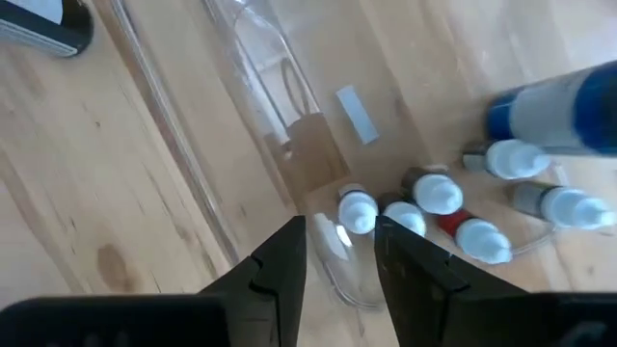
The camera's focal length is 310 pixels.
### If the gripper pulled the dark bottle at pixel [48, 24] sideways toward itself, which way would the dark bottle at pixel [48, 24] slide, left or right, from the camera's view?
right

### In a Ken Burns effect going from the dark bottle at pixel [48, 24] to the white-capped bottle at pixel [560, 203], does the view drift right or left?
right

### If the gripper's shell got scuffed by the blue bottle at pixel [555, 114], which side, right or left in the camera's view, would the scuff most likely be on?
right

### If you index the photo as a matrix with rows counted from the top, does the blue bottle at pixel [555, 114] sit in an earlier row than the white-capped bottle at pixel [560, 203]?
yes

